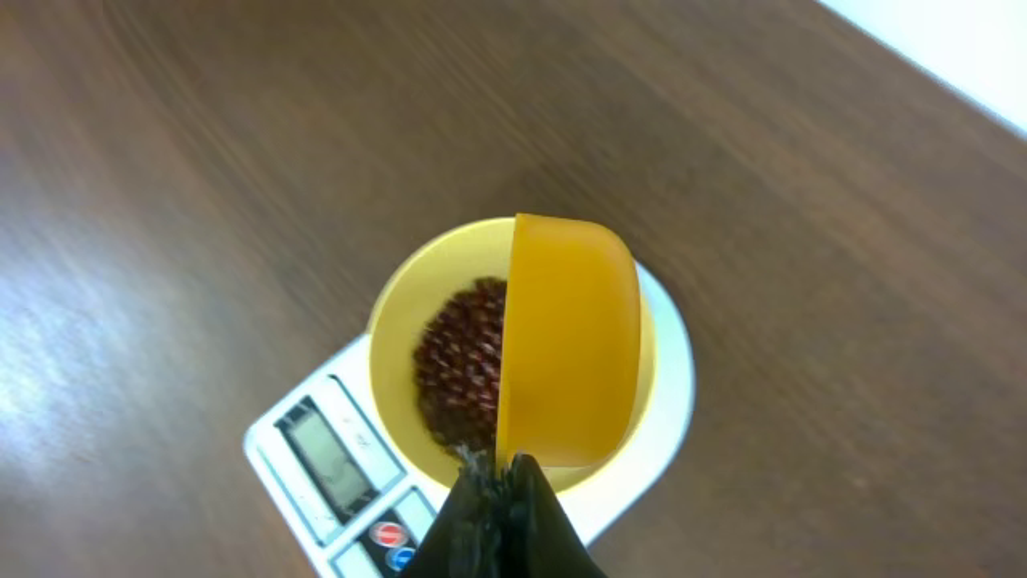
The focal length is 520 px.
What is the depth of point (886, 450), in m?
0.270
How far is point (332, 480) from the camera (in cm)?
26.1
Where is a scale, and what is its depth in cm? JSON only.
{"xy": [358, 503], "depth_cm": 25.6}
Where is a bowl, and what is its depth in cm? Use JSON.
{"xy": [466, 256], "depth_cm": 24.6}
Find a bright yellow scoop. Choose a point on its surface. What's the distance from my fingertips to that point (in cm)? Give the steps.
Where the fingertips would meet: at (508, 479), depth ≈ 9.5 cm
Bright yellow scoop: at (568, 378), depth ≈ 10.8 cm
Ahead = object depth - fingertip depth = 10.8 - 9.5 = 1.3 cm
Right of the fingertips ≈ 1.3 cm
Down from the fingertips ≈ -1.6 cm
Total distance = √(ahead² + right² + down²) = √(1.3² + 1.3² + (-1.6)²) = 2.4 cm
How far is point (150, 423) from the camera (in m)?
0.295
